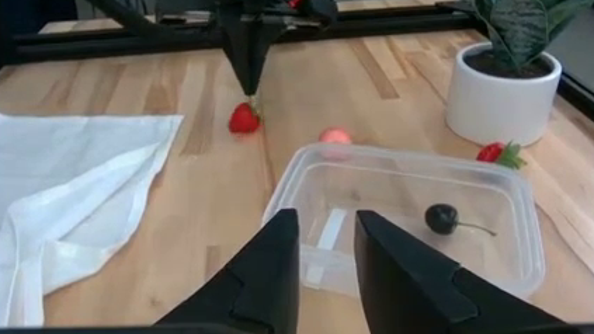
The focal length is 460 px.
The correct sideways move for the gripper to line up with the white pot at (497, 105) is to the right.
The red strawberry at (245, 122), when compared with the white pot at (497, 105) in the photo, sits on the left.
